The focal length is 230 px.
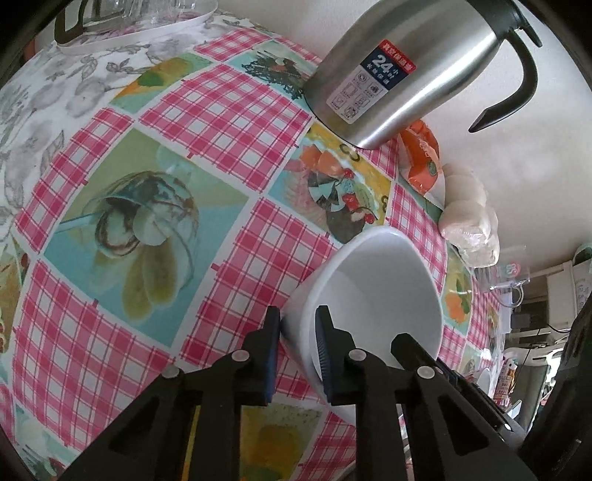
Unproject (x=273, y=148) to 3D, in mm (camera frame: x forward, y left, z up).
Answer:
(176, 18, 90)

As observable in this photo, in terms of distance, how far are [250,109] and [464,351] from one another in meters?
0.44

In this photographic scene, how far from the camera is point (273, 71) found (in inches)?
8.00

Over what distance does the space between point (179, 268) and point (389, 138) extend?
254 mm

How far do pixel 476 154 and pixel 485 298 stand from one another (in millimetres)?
307

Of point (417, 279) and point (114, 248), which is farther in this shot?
point (417, 279)

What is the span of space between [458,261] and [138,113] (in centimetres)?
44.3

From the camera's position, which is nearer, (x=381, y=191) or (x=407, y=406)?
(x=407, y=406)

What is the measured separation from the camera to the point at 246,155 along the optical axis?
163 mm

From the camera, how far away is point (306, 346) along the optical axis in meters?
0.09

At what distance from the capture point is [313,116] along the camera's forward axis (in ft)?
0.70

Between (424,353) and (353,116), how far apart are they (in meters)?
0.22

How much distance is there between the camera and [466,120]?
0.901ft

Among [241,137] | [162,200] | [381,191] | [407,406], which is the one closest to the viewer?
[407,406]

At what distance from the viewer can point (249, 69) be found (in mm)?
187

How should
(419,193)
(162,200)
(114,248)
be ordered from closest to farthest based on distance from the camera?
(114,248), (162,200), (419,193)

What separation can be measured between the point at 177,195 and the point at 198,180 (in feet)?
0.06

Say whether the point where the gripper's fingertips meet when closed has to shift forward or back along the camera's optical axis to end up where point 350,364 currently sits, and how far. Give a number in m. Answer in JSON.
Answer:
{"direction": "back", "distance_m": 0.059}

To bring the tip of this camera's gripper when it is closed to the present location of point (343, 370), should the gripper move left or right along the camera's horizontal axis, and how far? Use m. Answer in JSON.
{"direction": "right", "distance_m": 0.018}

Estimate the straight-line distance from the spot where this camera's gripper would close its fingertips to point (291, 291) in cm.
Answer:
2.9

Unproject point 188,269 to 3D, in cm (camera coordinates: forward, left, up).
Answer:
(13.0, 6.6, -0.9)

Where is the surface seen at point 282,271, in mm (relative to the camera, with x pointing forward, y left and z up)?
(159, 8, -12)

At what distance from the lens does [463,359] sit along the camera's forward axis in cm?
26.4

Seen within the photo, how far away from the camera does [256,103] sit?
18.0 centimetres

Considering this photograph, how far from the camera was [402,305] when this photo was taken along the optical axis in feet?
0.49

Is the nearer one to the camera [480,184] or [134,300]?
[134,300]

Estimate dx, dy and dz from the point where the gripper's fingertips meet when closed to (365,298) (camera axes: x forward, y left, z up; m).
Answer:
(0.040, -0.056, 0.000)
